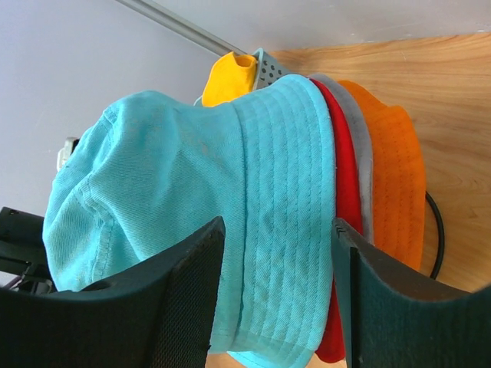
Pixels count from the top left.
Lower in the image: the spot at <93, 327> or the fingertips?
The spot at <93, 327> is lower in the image.
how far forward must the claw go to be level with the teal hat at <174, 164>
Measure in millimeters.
Estimated 32 mm.
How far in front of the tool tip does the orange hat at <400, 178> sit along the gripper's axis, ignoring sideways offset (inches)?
Close to 1.5 in.
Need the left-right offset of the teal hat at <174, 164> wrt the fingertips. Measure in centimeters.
Looks like 5.3 cm left.
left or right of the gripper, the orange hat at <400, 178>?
That's right.
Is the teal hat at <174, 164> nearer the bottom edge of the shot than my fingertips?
No.
